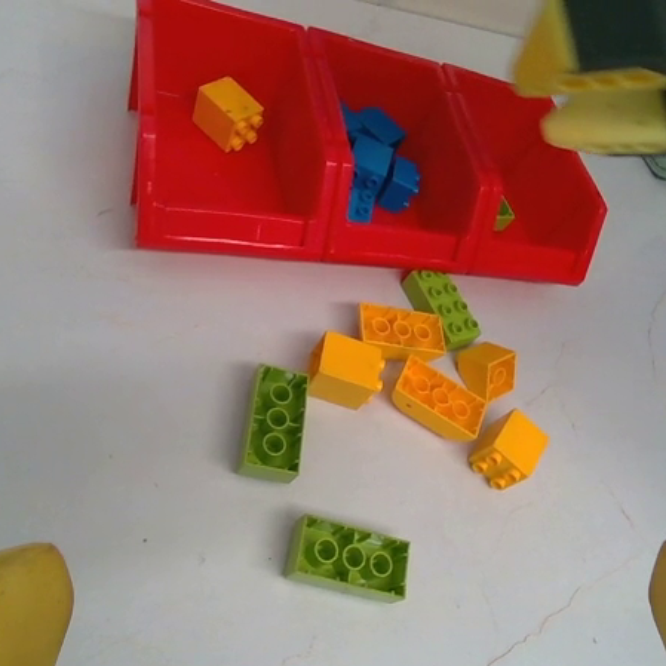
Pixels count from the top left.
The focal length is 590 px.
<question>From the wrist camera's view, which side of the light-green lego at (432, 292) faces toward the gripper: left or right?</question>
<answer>Left.</answer>
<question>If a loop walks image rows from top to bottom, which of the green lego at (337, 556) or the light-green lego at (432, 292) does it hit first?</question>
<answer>The light-green lego.</answer>
